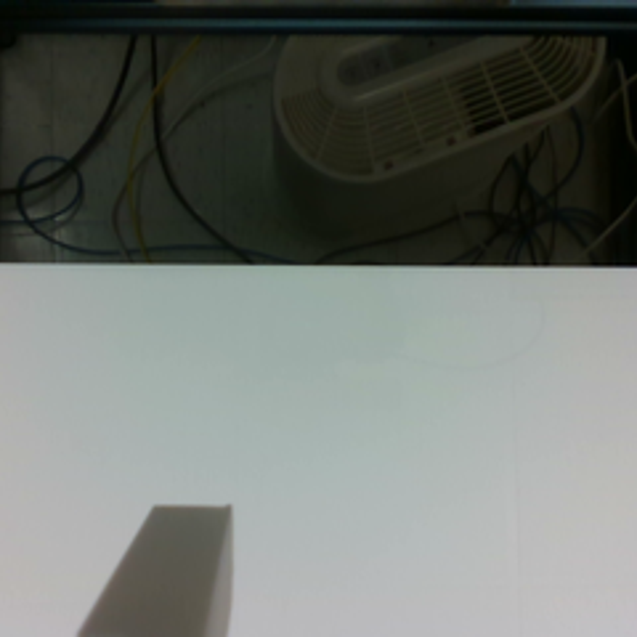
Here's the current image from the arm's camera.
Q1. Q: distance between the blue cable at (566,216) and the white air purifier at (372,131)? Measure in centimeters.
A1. 59.6 centimetres.

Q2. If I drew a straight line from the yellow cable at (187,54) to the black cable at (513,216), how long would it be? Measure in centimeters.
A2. 65.6 centimetres.

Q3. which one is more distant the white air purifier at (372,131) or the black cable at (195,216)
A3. The black cable.

